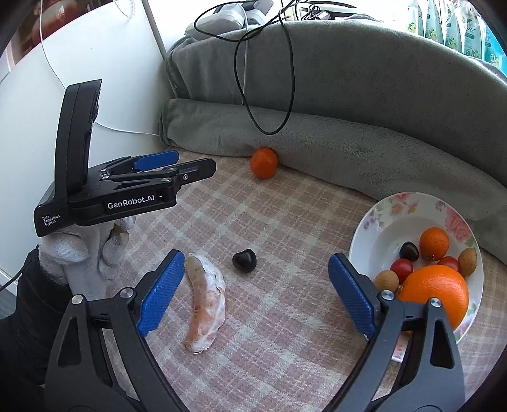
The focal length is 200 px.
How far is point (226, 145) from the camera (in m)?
0.314
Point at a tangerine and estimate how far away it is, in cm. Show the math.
Pixel: (263, 162)
Endpoints: (264, 148), (264, 178)
Apparent size = 178 - 148 = 30 px
Physical size ~ 4.2 cm
Distance from the camera = focal length * physical size / apparent size = 200 * 4.2 / 30 = 28.0 cm
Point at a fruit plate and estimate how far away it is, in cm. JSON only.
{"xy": [398, 219], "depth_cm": 16.9}
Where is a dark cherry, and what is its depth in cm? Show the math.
Pixel: (243, 260)
Endpoints: (234, 266), (256, 257)
Apparent size = sqrt((256 - 234)**2 + (266 - 257)**2) = 24 px
Physical size ~ 2.4 cm
Distance from the camera = focal length * physical size / apparent size = 200 * 2.4 / 24 = 20.0 cm
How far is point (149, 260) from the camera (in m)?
0.226
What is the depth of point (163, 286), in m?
0.081
